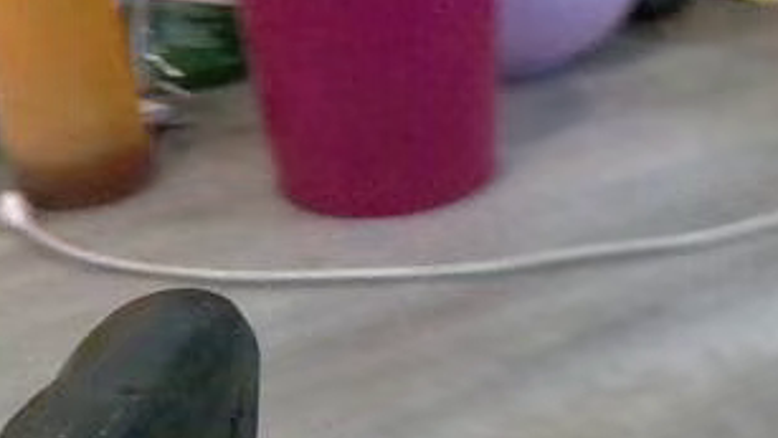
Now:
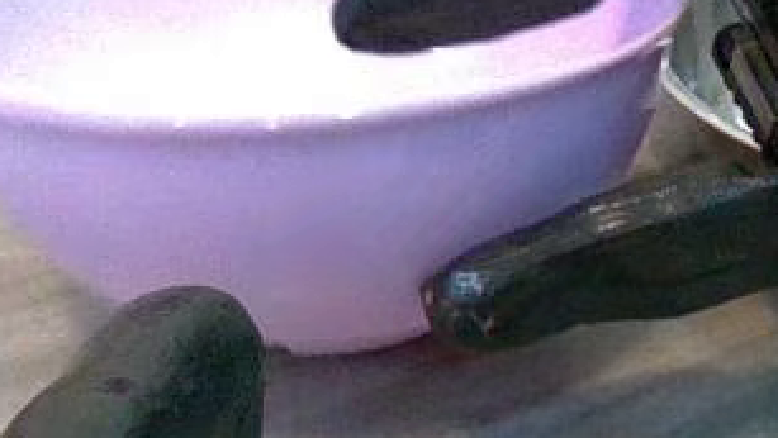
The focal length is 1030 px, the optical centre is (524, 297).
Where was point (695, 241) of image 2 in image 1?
out of view
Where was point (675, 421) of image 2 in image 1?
out of view
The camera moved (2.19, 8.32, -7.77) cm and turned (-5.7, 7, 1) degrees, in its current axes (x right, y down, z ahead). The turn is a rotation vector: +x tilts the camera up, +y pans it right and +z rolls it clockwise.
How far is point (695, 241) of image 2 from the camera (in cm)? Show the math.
Same point in image 1: out of view, so can't triangulate
Depth ≈ 15.1 cm
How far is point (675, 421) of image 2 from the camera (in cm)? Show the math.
Same point in image 1: out of view, so can't triangulate
Depth ≈ 19.3 cm
